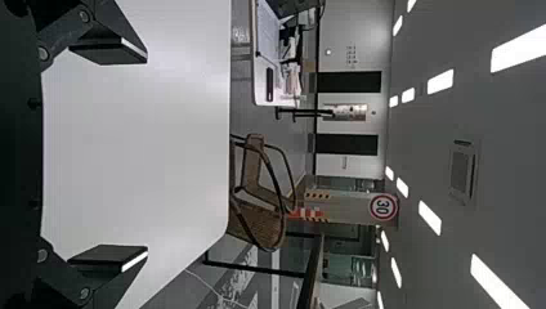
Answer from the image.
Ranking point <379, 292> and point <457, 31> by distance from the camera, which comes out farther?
Point <379, 292>

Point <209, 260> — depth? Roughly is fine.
244 centimeters

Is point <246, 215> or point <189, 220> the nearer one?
Point <189, 220>

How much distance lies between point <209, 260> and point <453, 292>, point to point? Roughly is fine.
358 centimeters

